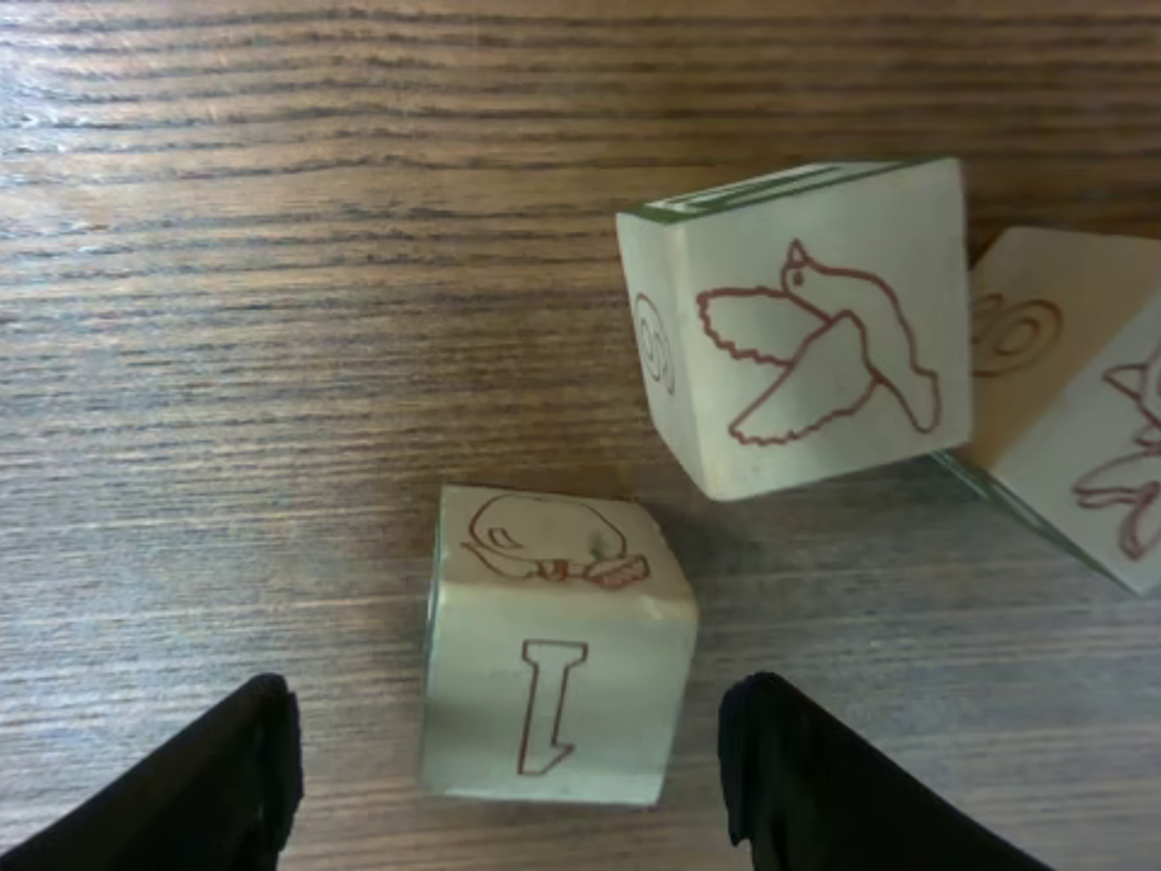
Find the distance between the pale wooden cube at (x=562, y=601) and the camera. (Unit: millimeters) 87 mm
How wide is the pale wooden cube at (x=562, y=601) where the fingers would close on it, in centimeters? 3.0 cm
